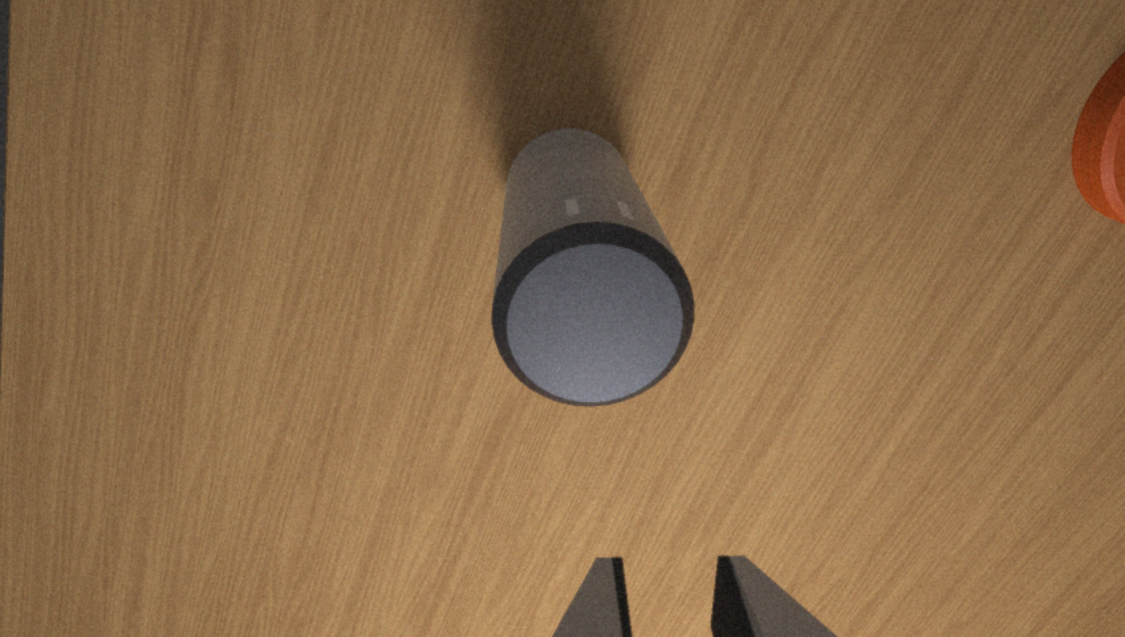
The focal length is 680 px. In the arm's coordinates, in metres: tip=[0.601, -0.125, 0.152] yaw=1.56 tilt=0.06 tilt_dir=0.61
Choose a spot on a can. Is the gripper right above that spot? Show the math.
Can: at (585, 276)
Going straight down, the gripper lands at: (588, 246)
Error right in the image ≈ -0.011 m
Error up in the image ≈ 0.041 m (as if seen from straight overhead; perspective puts the point's pixel below the landing spot)
Image right, in the arm's axes = (cos(yaw), sin(yaw)) = (cos(1.56), sin(1.56)) = (0.011, 1.000)
Image up, in the arm's axes = (-sin(yaw), cos(yaw)) = (-1.000, 0.011)
Move = error right × image right + error up × image up = -0.011 × (0.011, 1.000) + 0.041 × (-1.000, 0.011) = (-0.041, -0.011) m
Goal = tip + move = (0.601, -0.125) + (-0.041, -0.011) = (0.560, -0.136) m
Distance to move = √((-0.041)² + (-0.011)²) = 0.042 m
Lined up (within 0.02 m)? 0.042 ≥ 0.02, so no
